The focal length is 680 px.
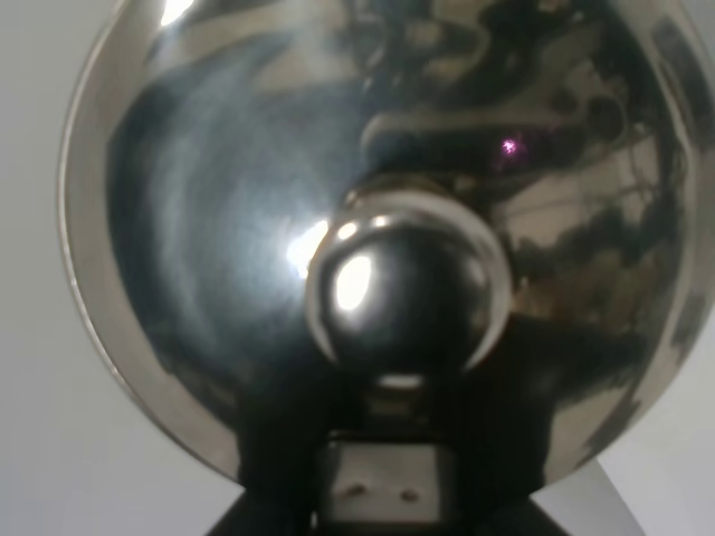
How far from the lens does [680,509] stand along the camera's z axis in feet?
1.131

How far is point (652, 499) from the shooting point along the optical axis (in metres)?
0.358

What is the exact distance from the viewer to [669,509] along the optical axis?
0.351 meters
